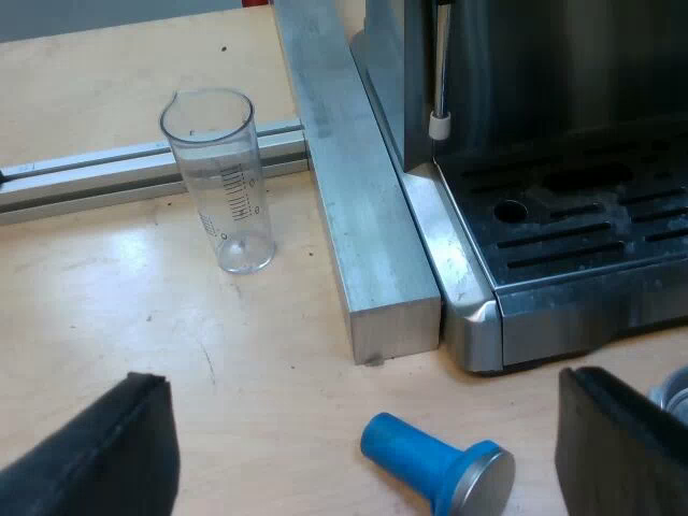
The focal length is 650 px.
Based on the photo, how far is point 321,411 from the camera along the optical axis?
36.6cm

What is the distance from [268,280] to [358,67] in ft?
0.621

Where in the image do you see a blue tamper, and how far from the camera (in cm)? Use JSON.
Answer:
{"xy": [435, 464], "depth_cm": 29.9}

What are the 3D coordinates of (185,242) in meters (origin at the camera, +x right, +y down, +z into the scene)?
(-0.118, -0.023, 0.461)

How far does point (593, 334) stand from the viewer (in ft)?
1.171

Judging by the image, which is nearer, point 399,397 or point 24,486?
point 24,486

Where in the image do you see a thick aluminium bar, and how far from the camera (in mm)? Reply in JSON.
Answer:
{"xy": [360, 204], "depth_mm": 401}

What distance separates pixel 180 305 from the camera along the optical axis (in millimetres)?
423

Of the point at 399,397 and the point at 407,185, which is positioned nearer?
the point at 399,397

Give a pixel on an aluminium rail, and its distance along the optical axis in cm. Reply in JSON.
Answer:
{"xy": [98, 176], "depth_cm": 46.9}

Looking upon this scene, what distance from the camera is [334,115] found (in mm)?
464

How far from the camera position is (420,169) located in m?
0.415

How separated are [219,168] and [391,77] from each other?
12.5cm

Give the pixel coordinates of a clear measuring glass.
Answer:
(224, 176)

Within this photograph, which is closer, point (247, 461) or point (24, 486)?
point (24, 486)

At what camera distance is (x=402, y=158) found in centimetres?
41.6

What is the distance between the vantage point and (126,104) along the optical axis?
578 mm

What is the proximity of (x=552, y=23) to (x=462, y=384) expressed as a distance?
20.7cm

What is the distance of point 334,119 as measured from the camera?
0.461m

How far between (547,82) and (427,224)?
0.111 m

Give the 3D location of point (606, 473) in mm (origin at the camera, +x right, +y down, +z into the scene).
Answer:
(39, 31, 101)
